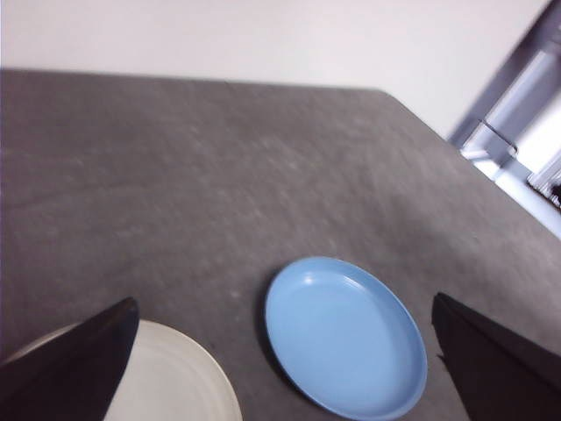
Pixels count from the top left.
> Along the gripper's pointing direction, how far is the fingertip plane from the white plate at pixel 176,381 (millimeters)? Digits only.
183
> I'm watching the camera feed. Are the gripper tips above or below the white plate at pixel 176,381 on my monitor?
above
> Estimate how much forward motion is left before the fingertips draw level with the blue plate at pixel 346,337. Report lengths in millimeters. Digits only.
281
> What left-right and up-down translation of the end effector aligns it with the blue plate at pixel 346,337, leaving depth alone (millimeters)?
right: 68; down: 231
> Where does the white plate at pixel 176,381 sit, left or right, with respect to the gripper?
left
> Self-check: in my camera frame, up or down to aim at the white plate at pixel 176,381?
down
